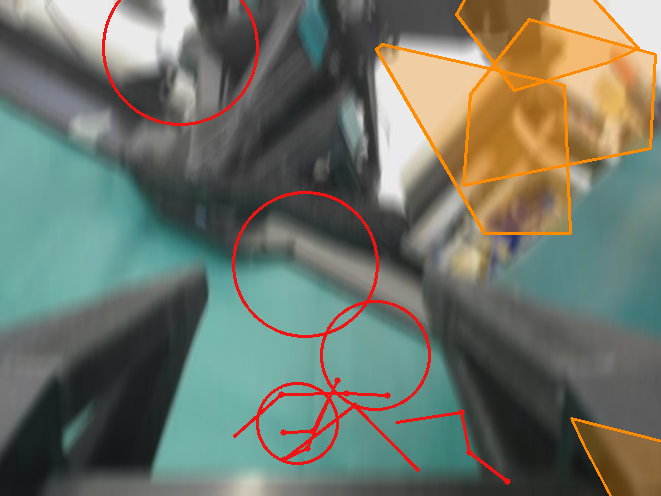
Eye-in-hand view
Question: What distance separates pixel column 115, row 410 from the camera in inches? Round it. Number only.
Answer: 5

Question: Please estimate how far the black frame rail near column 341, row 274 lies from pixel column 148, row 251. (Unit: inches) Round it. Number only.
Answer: 10

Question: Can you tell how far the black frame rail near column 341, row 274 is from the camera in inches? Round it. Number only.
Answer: 31

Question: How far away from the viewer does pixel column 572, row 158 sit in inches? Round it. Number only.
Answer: 94

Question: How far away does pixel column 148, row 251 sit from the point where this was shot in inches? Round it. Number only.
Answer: 25

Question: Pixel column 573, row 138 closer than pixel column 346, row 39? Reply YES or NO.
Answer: NO

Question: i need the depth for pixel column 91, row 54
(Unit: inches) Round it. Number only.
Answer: 40

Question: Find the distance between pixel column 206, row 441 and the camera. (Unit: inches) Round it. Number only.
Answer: 19

